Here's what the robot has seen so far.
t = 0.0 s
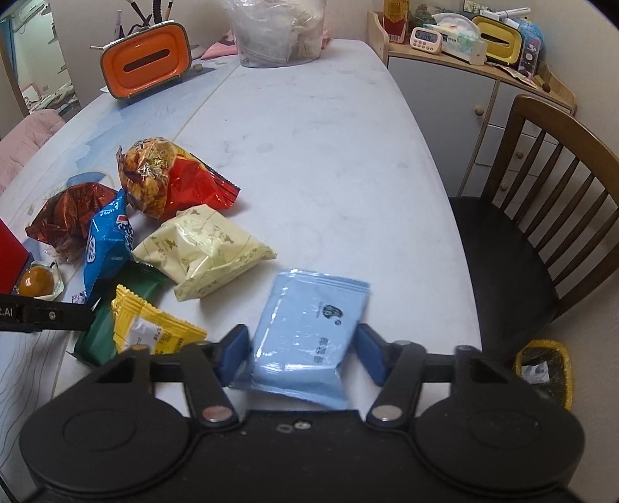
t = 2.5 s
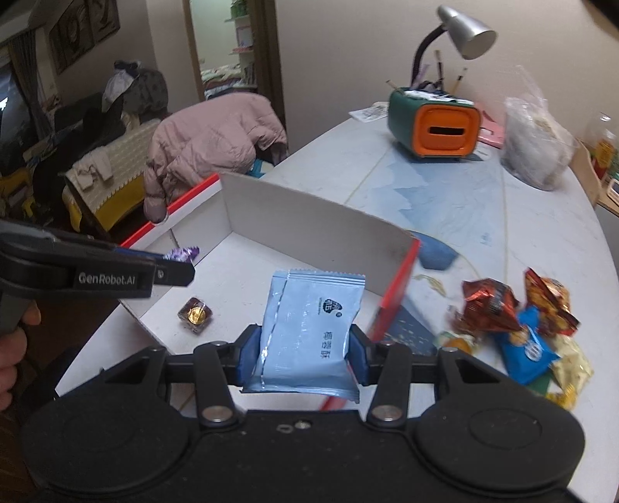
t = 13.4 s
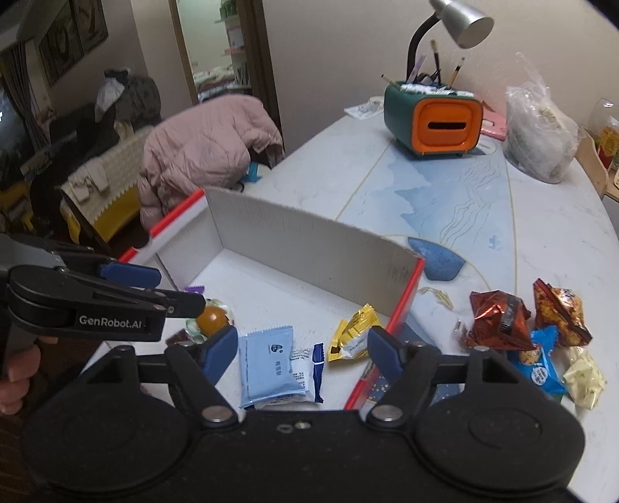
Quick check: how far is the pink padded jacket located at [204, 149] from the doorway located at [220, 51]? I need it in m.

2.886m.

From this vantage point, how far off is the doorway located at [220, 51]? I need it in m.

2.660m.

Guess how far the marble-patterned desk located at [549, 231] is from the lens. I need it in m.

0.374m.

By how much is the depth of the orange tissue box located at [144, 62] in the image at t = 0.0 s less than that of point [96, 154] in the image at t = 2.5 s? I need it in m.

0.832m.

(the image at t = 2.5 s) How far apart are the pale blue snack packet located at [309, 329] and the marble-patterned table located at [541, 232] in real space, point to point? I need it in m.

0.538m.

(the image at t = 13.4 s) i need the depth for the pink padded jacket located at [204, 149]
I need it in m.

0.874m.

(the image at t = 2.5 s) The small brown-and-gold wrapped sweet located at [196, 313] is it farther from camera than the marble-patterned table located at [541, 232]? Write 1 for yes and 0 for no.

0

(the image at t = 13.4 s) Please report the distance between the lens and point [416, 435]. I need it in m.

0.049m.

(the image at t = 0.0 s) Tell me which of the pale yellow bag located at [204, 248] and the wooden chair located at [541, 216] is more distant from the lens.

The wooden chair.

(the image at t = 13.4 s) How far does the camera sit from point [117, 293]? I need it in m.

0.126m.

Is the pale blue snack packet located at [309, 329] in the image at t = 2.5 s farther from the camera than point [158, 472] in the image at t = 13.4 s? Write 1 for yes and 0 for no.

1

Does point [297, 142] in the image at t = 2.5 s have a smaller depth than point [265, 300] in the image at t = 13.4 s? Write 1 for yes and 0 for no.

0

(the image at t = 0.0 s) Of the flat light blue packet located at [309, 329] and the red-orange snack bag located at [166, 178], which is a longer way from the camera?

The red-orange snack bag.

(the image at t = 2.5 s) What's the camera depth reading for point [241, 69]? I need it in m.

2.722m.

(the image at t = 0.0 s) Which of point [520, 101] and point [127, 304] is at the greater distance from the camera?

Point [520, 101].

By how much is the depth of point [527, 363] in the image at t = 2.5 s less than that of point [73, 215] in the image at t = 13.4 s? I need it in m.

1.077m.

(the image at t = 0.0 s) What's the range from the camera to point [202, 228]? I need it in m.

0.170m.

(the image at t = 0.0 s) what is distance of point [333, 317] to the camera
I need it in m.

0.157m.

